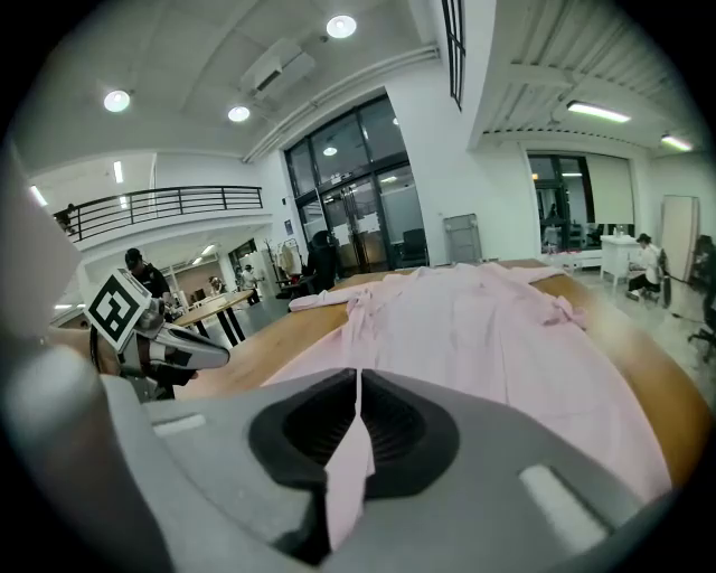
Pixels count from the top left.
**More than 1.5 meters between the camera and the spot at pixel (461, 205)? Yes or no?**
Yes.

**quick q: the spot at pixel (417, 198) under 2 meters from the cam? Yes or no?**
No.

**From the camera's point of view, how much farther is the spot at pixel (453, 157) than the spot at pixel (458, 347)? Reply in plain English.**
2.34 meters farther.

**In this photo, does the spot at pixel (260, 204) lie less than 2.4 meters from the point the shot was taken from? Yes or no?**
No.

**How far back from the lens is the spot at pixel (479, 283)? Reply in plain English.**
0.45 meters from the camera.

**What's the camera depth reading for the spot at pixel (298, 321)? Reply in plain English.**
I'd say 0.54 meters.

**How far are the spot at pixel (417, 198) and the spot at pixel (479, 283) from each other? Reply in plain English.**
Best guess: 3.78 meters.

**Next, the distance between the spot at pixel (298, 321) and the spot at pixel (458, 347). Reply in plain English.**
They're about 0.47 meters apart.

